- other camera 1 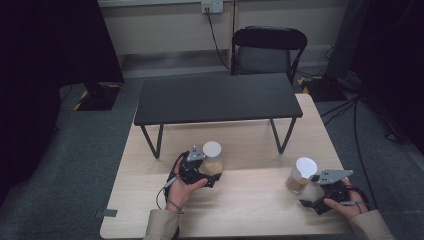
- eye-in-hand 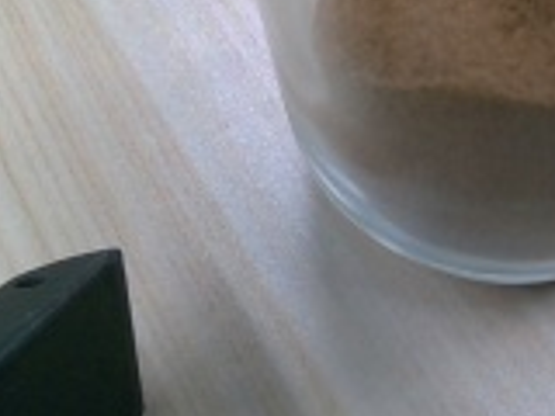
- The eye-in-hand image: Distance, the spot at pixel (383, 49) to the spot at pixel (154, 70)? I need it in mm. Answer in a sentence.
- A straight line from the spot at pixel (383, 49) to the spot at pixel (154, 70) would be 88 mm long.
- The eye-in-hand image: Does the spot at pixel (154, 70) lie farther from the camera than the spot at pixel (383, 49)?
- yes
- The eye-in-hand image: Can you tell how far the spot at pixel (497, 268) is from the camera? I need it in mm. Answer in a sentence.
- The spot at pixel (497, 268) appears at a camera distance of 126 mm.
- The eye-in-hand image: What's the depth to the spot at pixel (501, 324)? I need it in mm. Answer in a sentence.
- The spot at pixel (501, 324) sits 128 mm from the camera.
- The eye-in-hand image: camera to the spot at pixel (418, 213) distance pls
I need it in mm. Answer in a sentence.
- The estimated depth of the spot at pixel (418, 213) from the camera is 120 mm.
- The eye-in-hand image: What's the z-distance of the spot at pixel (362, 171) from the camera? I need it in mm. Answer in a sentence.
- The spot at pixel (362, 171) appears at a camera distance of 119 mm.
